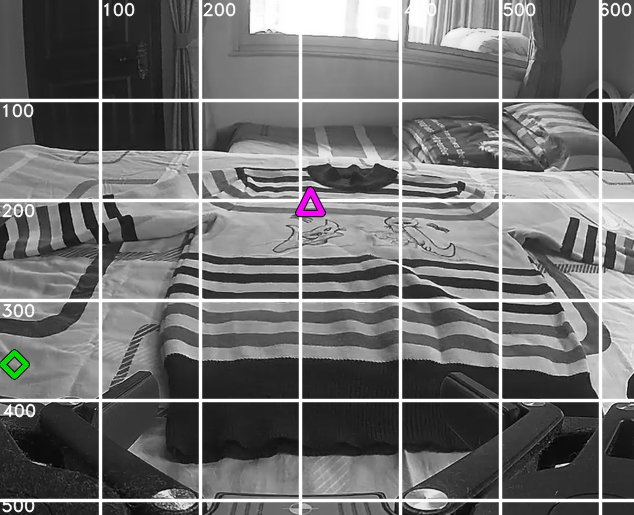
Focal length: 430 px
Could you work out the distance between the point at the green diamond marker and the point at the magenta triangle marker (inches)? roughly 18.2 in
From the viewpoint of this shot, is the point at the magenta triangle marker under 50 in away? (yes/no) yes
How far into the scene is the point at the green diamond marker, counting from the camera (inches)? roughly 12.7 in
